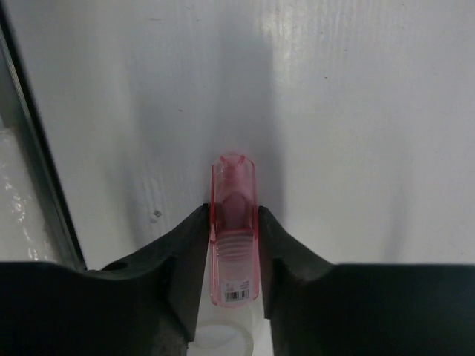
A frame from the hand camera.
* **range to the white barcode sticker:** 6 inches
